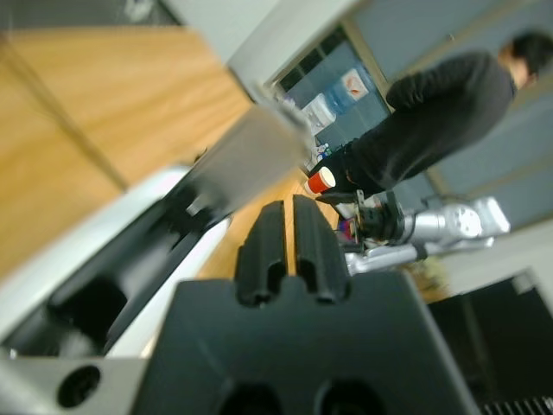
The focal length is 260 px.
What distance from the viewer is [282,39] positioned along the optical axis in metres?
2.237

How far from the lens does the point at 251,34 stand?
2.138 meters

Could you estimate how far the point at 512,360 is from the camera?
81.3 centimetres

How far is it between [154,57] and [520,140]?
10.344 feet

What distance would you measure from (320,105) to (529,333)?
2.333 metres

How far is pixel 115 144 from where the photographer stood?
18.06 inches

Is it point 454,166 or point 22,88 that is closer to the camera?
point 22,88

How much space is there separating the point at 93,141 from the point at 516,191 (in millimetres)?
3545

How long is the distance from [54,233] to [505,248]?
354.9 cm

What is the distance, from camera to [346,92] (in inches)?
101.27

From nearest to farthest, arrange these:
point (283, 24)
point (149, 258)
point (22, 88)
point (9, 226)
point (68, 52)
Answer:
point (149, 258)
point (9, 226)
point (22, 88)
point (68, 52)
point (283, 24)

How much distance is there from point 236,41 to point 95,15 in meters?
1.023

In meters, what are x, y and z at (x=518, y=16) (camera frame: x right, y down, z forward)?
(1.955, -1.712, 1.988)

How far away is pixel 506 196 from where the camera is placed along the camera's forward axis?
8.833 feet

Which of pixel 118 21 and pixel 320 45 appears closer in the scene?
pixel 118 21

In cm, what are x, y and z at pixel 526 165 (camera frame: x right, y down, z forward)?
(242.2, -58.0, 249.4)

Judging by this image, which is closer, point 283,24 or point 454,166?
point 283,24

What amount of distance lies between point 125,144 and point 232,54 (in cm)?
225.9

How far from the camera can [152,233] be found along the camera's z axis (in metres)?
0.209

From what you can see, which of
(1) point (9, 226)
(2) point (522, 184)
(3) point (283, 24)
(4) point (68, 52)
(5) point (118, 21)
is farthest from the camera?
(2) point (522, 184)

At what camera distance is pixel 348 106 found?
2.642 m

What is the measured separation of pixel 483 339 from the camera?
0.911 m

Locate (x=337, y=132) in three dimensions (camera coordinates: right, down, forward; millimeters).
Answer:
(603, -1001, 2810)
